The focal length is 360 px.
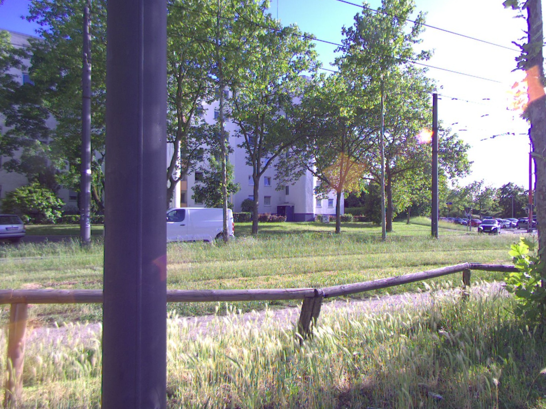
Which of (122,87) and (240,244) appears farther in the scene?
(240,244)

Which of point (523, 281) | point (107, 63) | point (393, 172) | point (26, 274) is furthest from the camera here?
point (393, 172)

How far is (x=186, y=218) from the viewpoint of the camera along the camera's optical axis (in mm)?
16738

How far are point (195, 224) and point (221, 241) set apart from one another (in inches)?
102

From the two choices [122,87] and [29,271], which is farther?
[29,271]

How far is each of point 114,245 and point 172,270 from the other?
20.3 ft

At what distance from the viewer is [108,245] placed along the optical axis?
10735mm

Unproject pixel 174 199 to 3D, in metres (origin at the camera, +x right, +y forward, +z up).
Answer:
(-11.17, 41.03, 0.57)

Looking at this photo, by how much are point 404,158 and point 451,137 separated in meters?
4.54

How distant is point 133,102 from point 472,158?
37100 millimetres

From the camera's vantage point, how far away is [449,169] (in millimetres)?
34358

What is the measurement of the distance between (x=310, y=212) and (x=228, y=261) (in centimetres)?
4258

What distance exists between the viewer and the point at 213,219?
17.3 metres

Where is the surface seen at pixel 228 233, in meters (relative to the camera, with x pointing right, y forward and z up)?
(-2.16, 17.65, -1.39)

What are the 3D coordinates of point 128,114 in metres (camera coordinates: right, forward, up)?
(-0.72, 1.81, 0.43)

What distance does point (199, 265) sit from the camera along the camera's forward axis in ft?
28.0

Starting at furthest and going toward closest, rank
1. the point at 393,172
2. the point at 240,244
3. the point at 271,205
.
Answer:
the point at 271,205 → the point at 393,172 → the point at 240,244

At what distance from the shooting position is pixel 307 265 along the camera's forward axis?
927 cm

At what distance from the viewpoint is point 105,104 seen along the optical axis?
6.13 feet

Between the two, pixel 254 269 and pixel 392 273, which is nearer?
pixel 392 273

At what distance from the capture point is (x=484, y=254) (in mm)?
12422

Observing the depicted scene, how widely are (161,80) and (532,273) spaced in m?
4.80

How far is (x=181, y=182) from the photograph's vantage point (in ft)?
150
